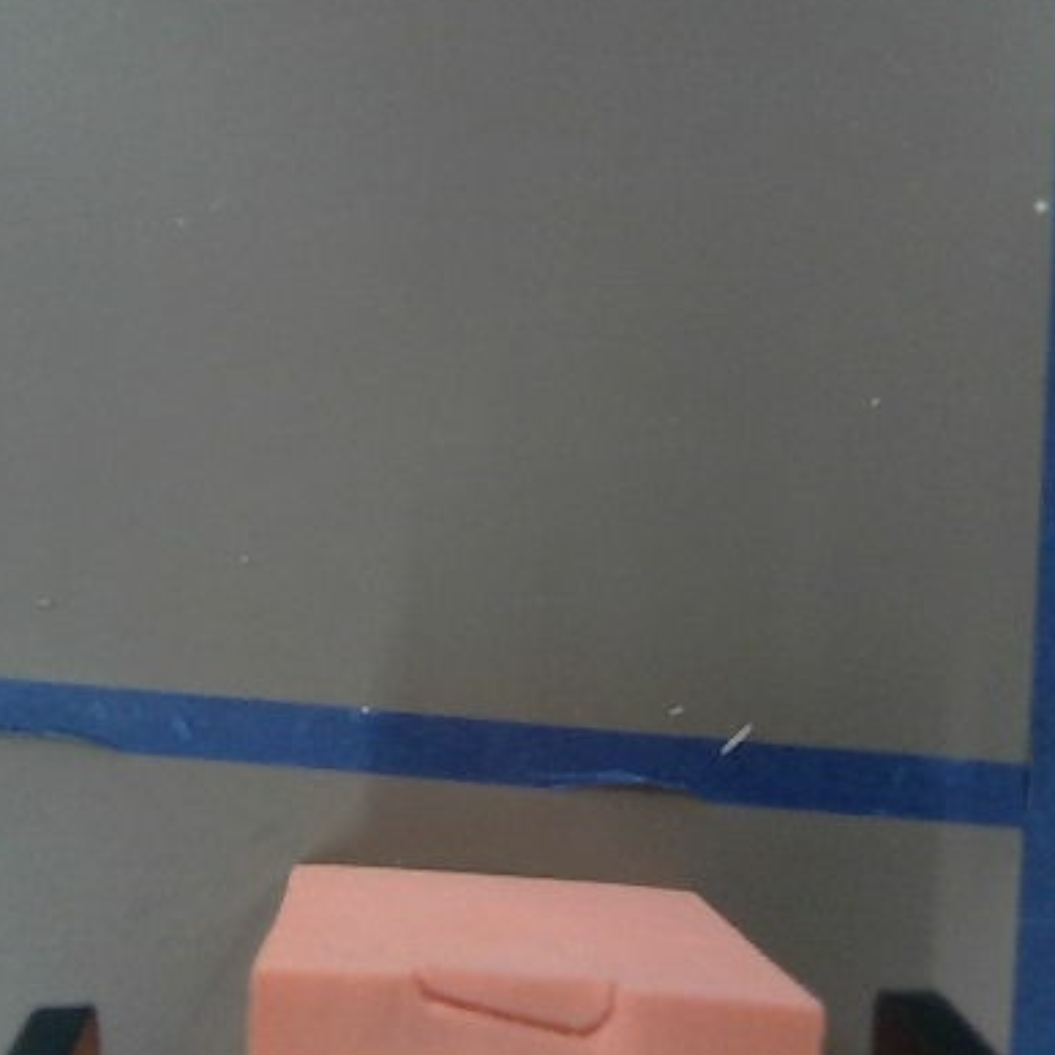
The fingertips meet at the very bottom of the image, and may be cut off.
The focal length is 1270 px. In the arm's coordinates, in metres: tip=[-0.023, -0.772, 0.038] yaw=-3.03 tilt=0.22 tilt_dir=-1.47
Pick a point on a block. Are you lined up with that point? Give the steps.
Block: pixel (492, 1048)
Where the gripper would land: (479, 1029)
Error right in the image ≈ -0.001 m
Error up in the image ≈ 0.004 m
Image right, in the arm's axes = (cos(yaw), sin(yaw)) = (cos(-3.03), sin(-3.03)) = (-0.994, -0.111)
Image up, in the arm's axes = (-sin(yaw), cos(yaw)) = (0.111, -0.994)
Move = error right · image right + error up · image up = -0.001 · (-0.994, -0.111) + 0.004 · (0.111, -0.994) = (0.001, -0.004) m
Target = tip + move = (-0.023, -0.772) + (0.001, -0.004) = (-0.022, -0.776) m
Length of the move = √(0.001² + (-0.004)²) = 0.004 m
Lined up (within 0.02 m)? 0.004 < 0.02, so yes
